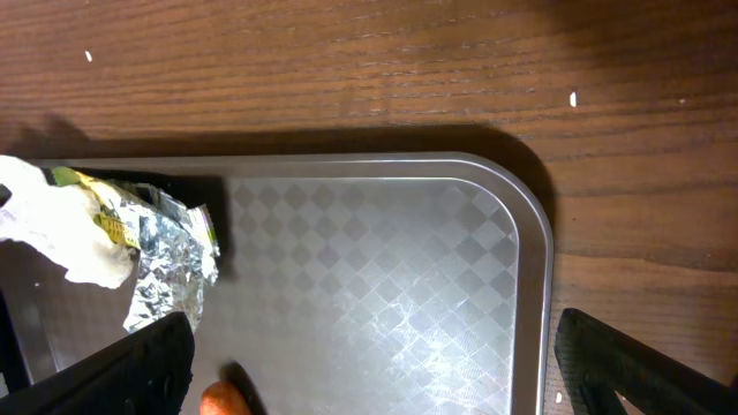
Relative to the camera, point 153,379 sits at a depth of 80 millimetres.
From where the picture was taken, point 581,273 is about 180 millimetres away.
Measured point to point, point 581,273 and point 343,130 are 139 millimetres apart.
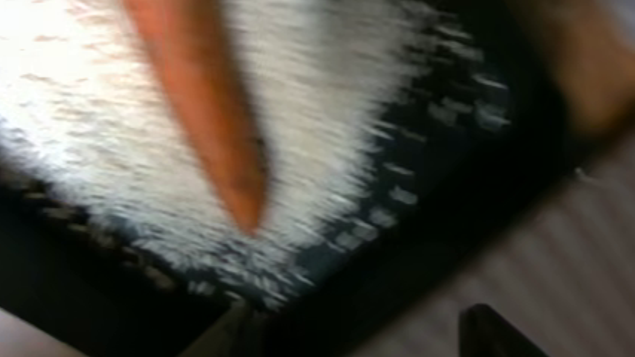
Relative to the camera, point 548,49 sits at a depth of 191 millimetres.
From where the picture was taken, point 98,67 is about 170 millimetres away.
Measured point to point, point 101,206 and point 98,67 are 55 millimetres apart.
